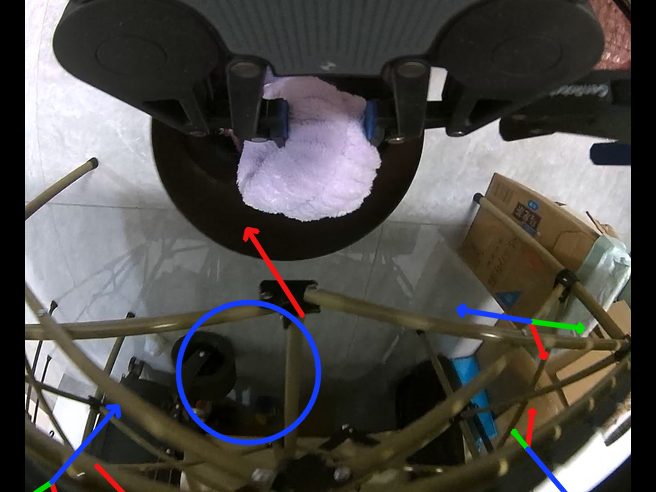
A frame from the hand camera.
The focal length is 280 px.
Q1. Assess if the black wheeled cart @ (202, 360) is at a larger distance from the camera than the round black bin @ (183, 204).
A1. Yes

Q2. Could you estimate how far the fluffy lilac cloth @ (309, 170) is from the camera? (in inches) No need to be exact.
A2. Maybe 5 inches.

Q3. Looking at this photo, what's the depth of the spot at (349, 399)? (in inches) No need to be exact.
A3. Approximately 36 inches.

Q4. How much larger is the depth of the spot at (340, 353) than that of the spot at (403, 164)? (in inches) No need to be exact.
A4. The spot at (340, 353) is farther by 20 inches.

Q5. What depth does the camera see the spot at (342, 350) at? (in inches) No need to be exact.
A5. Its depth is about 29 inches.

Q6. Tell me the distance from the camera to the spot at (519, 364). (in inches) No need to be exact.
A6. Roughly 26 inches from the viewpoint.

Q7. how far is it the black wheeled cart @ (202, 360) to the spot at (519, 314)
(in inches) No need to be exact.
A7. Best guess: 27 inches.

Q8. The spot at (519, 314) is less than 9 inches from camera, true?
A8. No

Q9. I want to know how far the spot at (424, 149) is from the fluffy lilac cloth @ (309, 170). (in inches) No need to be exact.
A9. About 18 inches.

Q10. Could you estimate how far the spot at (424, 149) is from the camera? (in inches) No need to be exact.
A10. 20 inches.

